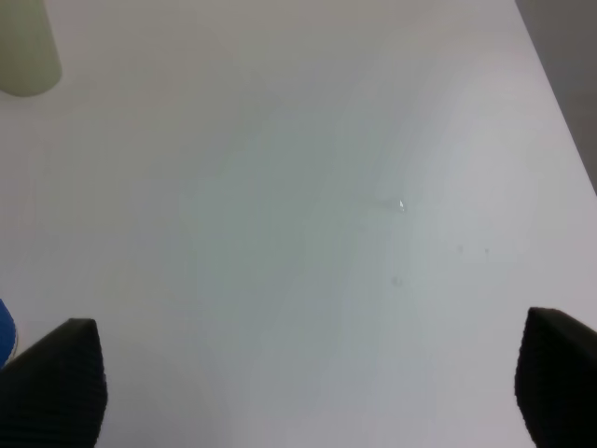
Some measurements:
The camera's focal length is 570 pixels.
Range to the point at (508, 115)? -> about 521 mm
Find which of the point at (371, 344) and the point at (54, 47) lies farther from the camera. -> the point at (54, 47)
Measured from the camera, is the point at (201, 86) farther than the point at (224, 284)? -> yes
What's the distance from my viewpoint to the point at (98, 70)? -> about 497 mm
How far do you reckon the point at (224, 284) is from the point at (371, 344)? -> about 105 mm
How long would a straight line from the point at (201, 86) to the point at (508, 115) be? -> about 277 mm
